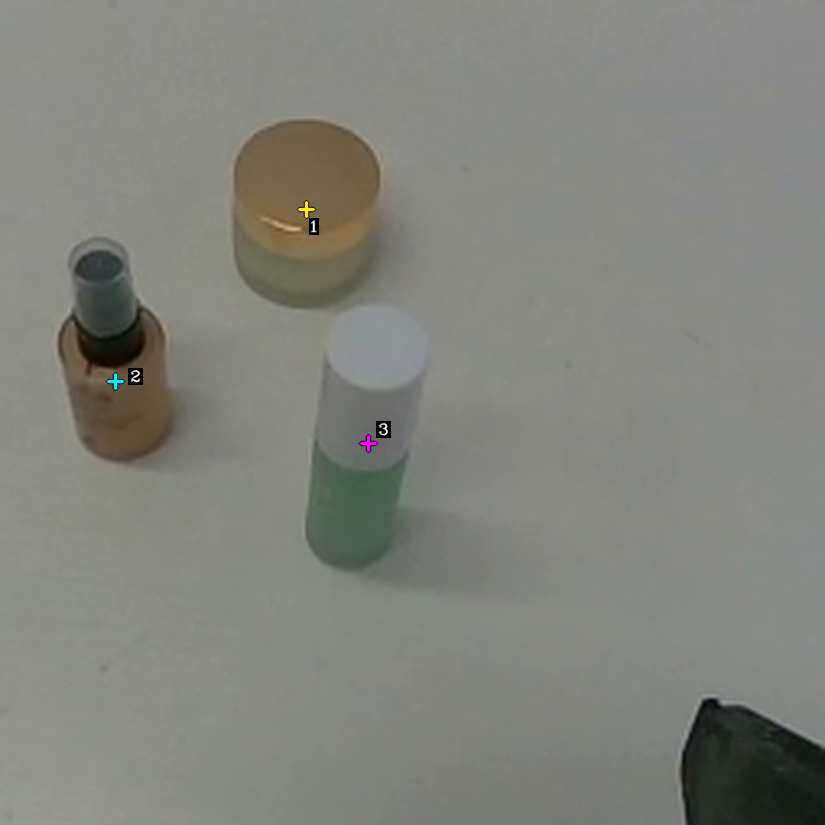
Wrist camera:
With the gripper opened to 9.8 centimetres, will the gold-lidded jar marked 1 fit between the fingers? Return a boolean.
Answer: True
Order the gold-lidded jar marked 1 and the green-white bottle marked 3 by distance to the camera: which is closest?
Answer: The green-white bottle
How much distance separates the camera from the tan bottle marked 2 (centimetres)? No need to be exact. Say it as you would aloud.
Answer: Forty-three centimetres
